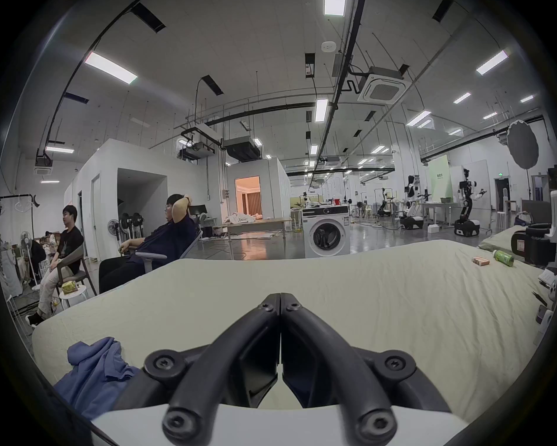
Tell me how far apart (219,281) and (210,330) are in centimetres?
35.9

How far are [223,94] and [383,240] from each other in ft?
22.486

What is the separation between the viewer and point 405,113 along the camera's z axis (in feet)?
15.935

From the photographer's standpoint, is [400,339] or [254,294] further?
[254,294]

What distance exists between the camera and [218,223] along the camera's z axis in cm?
649.4

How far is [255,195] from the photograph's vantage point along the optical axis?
7273mm

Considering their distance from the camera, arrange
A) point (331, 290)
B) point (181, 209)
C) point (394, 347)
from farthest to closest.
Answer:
point (181, 209)
point (331, 290)
point (394, 347)

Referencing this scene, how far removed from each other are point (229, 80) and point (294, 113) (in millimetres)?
3404

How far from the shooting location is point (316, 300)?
1.605ft

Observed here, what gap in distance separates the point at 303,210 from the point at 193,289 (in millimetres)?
1613

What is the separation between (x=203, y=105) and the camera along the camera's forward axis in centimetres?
498.4

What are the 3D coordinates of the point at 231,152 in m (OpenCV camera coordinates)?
(-1.777, -2.668, 5.776)

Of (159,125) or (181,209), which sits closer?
(181,209)

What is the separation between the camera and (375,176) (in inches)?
277.27

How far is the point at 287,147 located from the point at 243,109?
3.782 metres

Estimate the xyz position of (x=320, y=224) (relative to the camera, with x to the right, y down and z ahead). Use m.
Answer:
(0.509, 0.016, 1.980)

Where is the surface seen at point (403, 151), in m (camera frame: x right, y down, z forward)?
(5.169, -2.944, 5.199)

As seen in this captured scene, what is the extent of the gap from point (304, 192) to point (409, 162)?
16.358ft

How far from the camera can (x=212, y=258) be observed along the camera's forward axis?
10.320 feet

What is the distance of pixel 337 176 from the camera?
761.2cm

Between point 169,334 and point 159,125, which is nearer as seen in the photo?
point 169,334

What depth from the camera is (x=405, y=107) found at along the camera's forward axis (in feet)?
15.707

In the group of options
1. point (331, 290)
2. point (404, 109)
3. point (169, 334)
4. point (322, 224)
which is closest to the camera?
point (169, 334)
